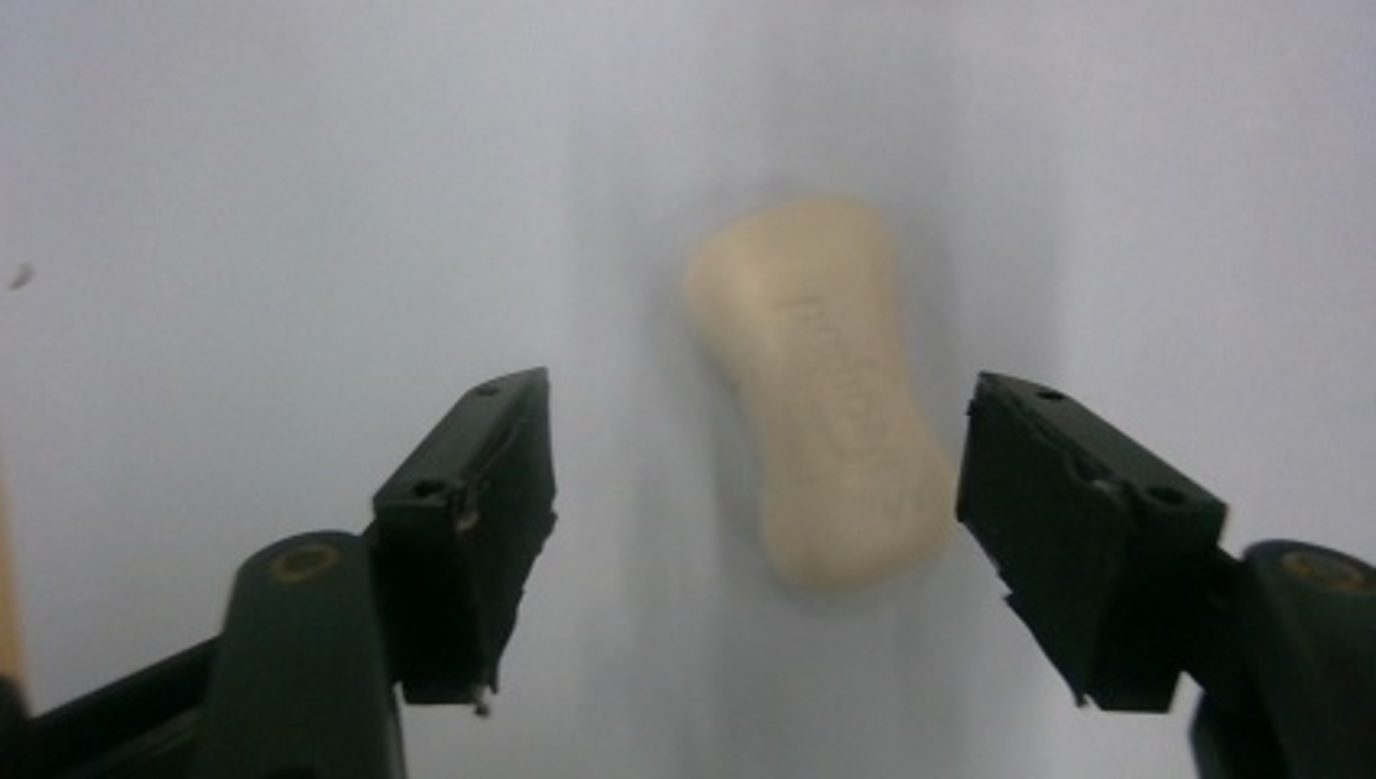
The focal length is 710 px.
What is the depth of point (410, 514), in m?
0.068
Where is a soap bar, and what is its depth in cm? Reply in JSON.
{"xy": [790, 280], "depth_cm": 15.3}
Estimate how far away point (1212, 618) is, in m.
0.068
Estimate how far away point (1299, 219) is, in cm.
20.8
